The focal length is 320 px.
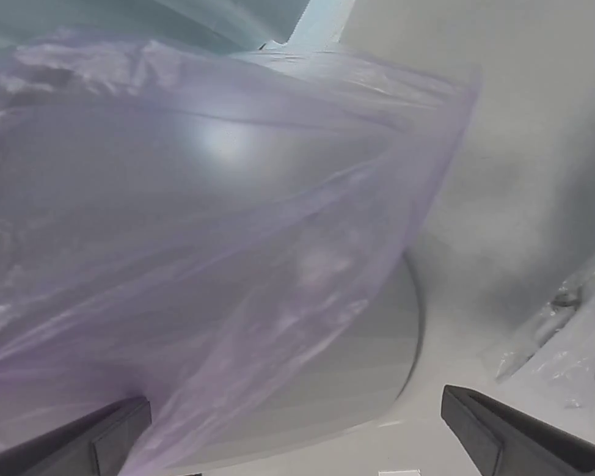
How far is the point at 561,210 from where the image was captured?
148mm

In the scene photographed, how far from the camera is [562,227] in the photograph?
146 millimetres

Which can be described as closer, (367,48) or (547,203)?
(547,203)

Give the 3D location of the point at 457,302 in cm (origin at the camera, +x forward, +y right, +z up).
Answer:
(18.9, 10.4, -4.1)

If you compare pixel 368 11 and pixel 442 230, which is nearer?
pixel 442 230

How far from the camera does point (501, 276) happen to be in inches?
6.69

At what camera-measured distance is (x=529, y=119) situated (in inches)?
6.73

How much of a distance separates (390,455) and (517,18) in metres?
0.345

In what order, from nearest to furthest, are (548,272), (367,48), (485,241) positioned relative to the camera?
(548,272) → (485,241) → (367,48)

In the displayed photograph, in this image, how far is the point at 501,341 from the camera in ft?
0.524

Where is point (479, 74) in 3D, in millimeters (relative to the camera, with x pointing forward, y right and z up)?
(206, 140, 126)

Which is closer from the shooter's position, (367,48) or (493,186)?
(493,186)

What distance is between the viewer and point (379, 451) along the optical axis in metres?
0.203

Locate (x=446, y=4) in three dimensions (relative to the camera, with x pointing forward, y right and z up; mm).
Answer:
(245, 142, 224)

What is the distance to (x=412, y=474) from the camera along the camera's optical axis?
0.578ft

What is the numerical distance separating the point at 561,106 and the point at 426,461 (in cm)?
24.6

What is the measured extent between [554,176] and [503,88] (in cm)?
7.9

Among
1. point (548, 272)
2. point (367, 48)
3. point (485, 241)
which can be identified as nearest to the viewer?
point (548, 272)

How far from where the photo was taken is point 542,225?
155 millimetres

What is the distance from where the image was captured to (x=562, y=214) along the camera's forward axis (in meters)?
0.147

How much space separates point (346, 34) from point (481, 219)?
0.316m

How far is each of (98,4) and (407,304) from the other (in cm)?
57.8

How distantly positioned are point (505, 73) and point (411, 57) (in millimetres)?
104
